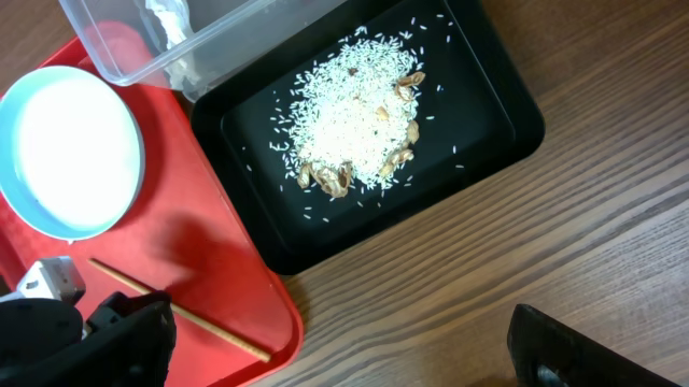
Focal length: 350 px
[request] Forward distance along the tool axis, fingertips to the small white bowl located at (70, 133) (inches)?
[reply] Estimated 11.9 in.
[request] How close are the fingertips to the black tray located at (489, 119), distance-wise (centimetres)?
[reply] It's 28.0 cm.
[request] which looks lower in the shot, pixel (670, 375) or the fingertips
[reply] Pixel (670, 375) is lower in the shot.
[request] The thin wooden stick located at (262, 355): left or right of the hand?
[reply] Should be left.
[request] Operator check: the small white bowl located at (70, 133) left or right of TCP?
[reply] My answer: left.
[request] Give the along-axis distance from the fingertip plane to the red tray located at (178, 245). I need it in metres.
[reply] 0.249 m ahead.
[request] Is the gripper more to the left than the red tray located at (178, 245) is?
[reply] no
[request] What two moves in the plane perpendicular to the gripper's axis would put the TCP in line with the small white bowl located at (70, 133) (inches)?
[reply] Move 11.9 in left and 1.1 in down.
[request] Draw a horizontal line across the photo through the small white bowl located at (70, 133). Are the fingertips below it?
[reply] Yes.
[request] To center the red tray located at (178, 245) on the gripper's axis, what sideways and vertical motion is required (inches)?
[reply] Move 7.1 in left and 5.5 in down.
